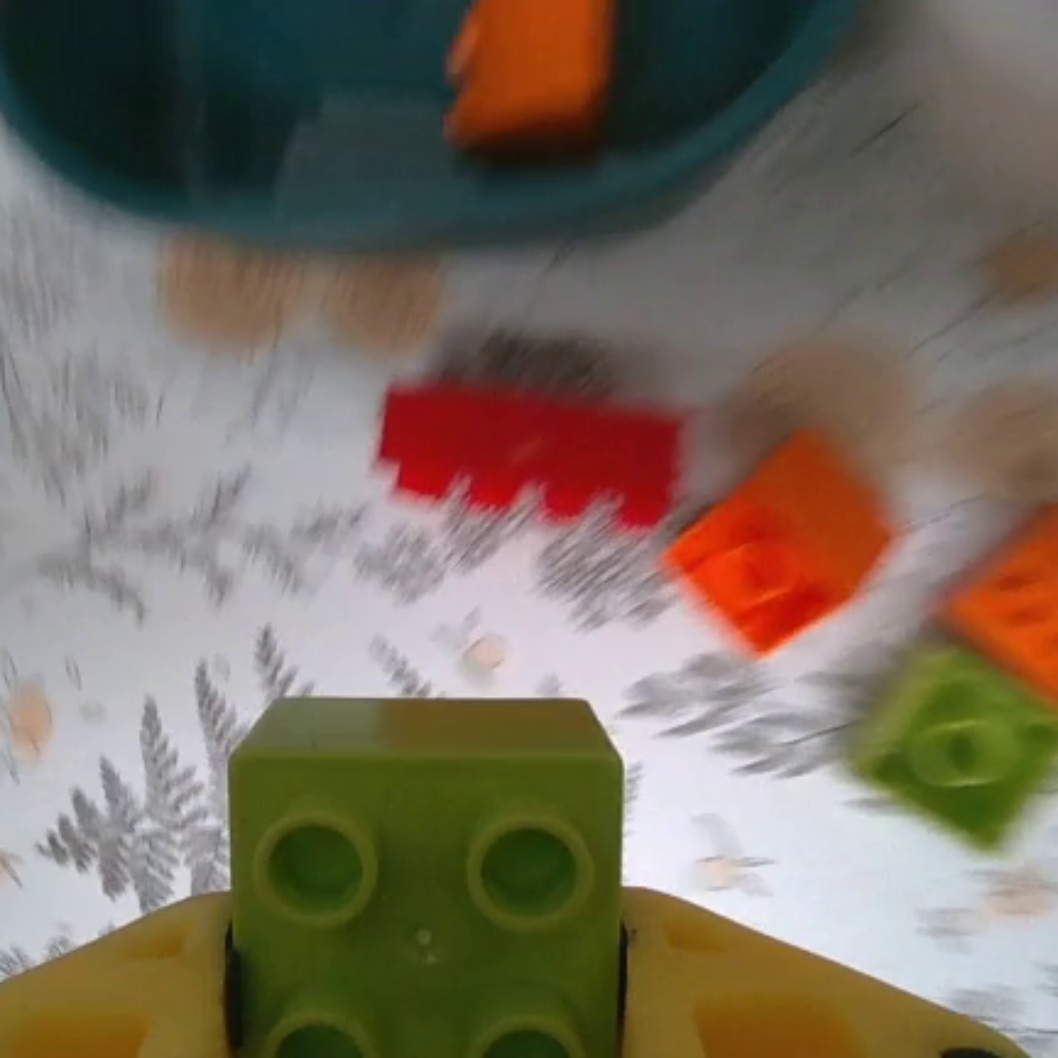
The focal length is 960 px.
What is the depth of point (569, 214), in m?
0.16
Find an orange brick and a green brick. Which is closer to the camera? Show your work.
Orange brick: pixel (797, 540), depth ≈ 18.6 cm
Green brick: pixel (427, 846), depth ≈ 7.5 cm
Compare the depths: 7.5 < 18.6
Answer: green brick
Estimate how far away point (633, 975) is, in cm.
7.4
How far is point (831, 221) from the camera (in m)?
0.21
